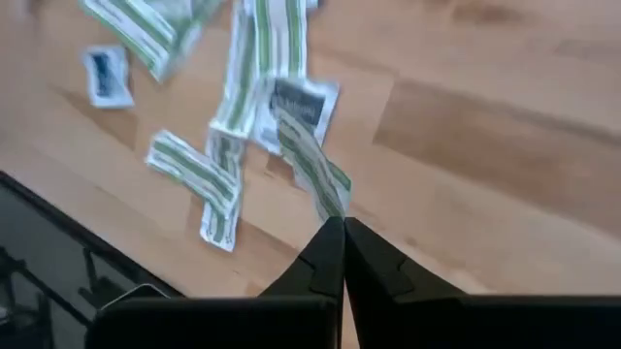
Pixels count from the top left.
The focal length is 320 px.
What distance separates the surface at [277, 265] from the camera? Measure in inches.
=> about 9 inches
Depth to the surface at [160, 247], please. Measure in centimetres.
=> about 27 centimetres
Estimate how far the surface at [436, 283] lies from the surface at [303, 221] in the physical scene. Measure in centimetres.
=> about 15 centimetres
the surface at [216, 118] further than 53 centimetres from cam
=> no
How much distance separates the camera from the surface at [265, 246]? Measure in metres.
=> about 0.23 metres
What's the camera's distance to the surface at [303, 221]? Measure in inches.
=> about 8 inches
